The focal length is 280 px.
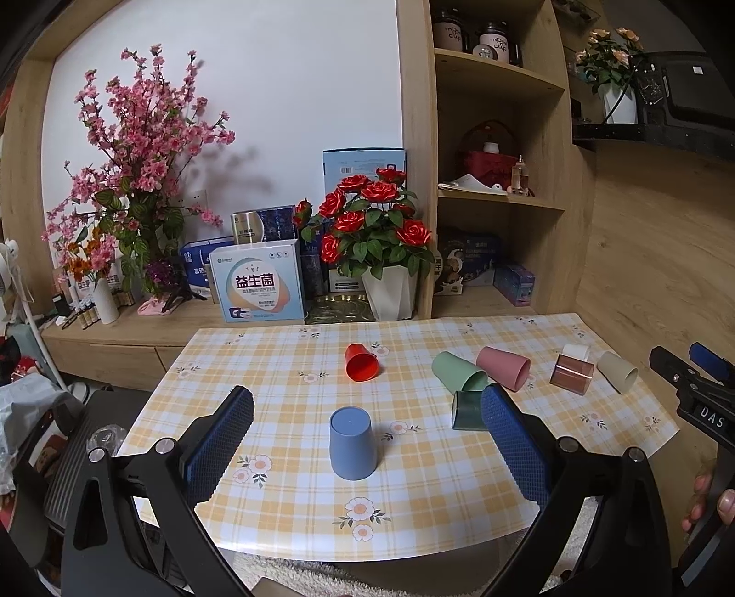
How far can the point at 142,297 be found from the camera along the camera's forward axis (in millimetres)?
1045

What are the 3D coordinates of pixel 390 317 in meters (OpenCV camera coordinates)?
(0.072, 0.035, 0.811)

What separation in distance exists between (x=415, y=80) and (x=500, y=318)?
0.741 meters

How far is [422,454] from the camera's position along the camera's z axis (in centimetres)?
40.0

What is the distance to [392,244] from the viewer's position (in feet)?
2.124

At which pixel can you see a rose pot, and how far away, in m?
[391,294], 0.763 m

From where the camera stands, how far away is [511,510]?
0.284 m

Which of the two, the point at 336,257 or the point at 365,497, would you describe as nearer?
the point at 365,497

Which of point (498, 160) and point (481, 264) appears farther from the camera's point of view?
point (481, 264)

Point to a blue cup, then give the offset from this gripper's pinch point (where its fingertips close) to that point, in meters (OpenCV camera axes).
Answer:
(353, 443), offset (-0.016, 0.142, 0.199)

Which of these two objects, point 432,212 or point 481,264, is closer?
point 432,212

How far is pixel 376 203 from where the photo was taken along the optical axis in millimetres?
582

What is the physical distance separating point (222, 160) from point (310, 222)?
54.9cm

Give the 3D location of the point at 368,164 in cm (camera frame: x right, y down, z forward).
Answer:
(0.9, -46.1, 85.1)

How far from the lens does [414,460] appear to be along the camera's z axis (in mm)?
391

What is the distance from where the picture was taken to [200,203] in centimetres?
94.8

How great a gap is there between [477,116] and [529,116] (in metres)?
0.196

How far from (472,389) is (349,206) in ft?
1.579

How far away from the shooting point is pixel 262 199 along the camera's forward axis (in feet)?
3.171

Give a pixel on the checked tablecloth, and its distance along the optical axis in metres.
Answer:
(285, 368), 0.610 metres

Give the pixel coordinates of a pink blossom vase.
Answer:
(104,301)

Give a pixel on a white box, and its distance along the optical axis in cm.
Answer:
(264,287), 81.2 cm
